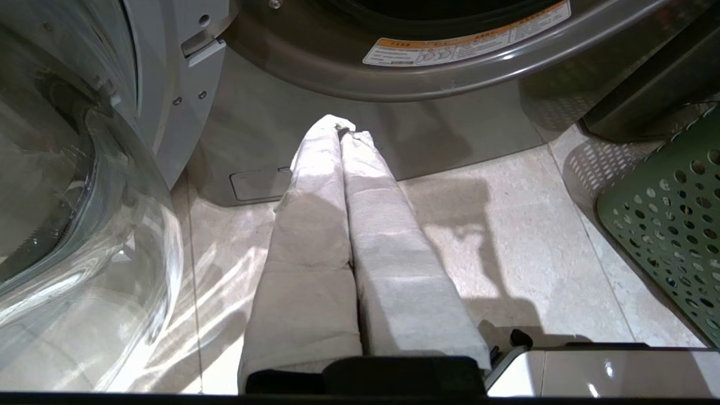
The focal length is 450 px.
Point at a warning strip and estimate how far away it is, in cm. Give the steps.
Position in the image: (468, 42)
Endpoints: (362, 61), (568, 18)
Size in pixels = sqrt((568 - 362)^2 + (61 - 18)^2) = 210 px
Real size: about 24.4 cm
Depth = focal length * real size / size in pixels = 450 * 24.4 / 210 = 52.3 cm
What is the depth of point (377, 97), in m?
0.515
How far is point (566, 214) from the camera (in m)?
0.774
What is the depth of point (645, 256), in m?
0.692
